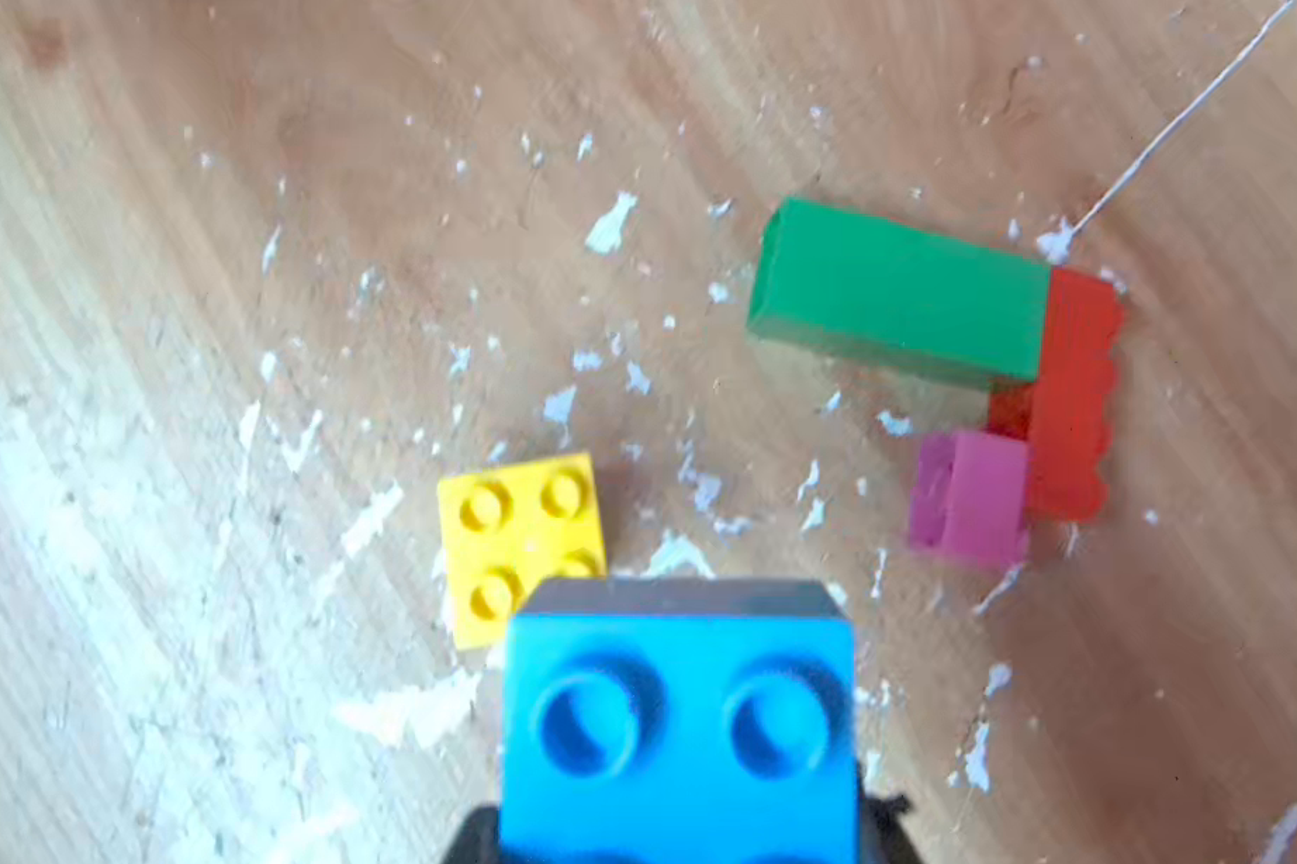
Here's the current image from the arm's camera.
[request] Going from the bottom of the image toward the top, which do you get to later: the green brick seen at column 881, row 293 or the yellow brick seen at column 515, row 517? Return JSON.
[reply] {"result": "the green brick"}
[request] If the yellow brick seen at column 515, row 517 were moved halfway toward the green brick seen at column 881, row 293, would it then be left of the green brick seen at column 881, row 293 in the camera's view? Return JSON.
[reply] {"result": "yes"}
[request] To reach the green brick seen at column 881, row 293 starting at the yellow brick seen at column 515, row 517, which would be the wrong way to move in the image, left or right? Return JSON.
[reply] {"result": "left"}
